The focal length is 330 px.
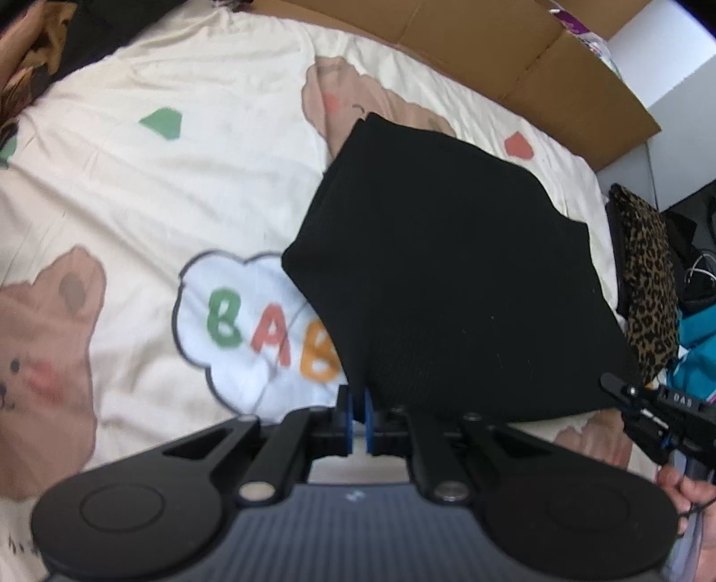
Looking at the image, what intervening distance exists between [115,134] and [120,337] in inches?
7.51

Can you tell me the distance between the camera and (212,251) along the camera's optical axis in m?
0.21

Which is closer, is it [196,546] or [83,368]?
[196,546]

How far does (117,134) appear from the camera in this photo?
0.671ft

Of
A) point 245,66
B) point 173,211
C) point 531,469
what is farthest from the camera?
point 245,66

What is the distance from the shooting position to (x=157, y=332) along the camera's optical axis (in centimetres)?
18.3

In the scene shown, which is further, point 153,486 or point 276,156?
point 276,156

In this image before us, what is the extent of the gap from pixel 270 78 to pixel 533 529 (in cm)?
39.4

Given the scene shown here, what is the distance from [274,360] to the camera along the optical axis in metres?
0.21

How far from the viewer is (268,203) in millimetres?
239

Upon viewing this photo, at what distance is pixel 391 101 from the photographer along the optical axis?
0.33 metres

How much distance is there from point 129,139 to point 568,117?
628mm

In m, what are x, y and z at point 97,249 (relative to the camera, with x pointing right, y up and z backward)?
(-0.186, 0.046, -0.178)

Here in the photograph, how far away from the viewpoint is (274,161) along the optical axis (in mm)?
252

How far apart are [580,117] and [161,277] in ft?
2.08

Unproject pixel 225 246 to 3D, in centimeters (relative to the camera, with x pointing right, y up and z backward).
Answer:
(-9.3, 4.7, -21.6)

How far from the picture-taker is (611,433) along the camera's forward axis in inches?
11.64

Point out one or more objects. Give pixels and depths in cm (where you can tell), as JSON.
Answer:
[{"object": "black garment", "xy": [448, 278]}, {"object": "bed", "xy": [156, 188], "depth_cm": 20.7}]
